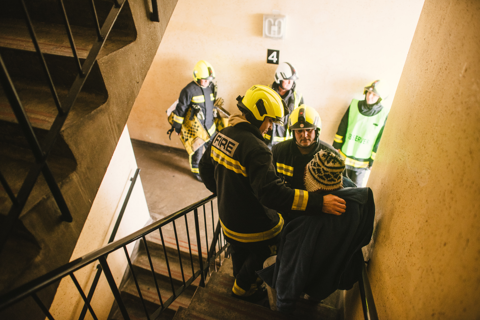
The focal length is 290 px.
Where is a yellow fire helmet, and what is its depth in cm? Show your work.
Pixel: (263, 104)
Endpoints: (238, 96), (288, 113)
Size in the image = √((288 - 238)² + (113 - 96)²) = 53 px
True size ≈ 33.3 cm
Distance = focal length · true size / size in the image = 290 · 33.3 / 53 = 182.2 cm
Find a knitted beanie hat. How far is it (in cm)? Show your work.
Pixel: (324, 172)
Endpoints: (306, 190), (339, 156)
Size in the image = √((339 - 306)² + (190 - 156)²) = 47 px
True size ≈ 25.1 cm
Distance = focal length · true size / size in the image = 290 · 25.1 / 47 = 154.9 cm
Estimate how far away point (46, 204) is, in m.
1.21
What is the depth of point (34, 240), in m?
1.18
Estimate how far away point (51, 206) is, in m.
1.24
